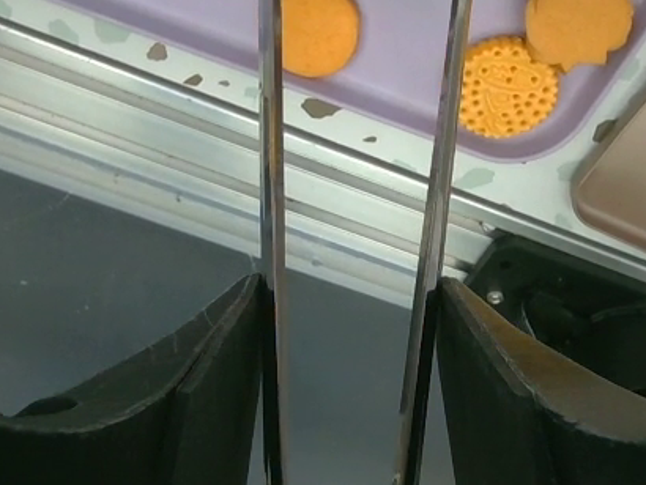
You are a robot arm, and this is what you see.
**Suppose the picture is rotated 360 degrees. Which side of the gripper would the dotted orange round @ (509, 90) then be on, right or left?**
right

**Would a person facing the camera need to reach to their left to get the dotted orange round?**
yes

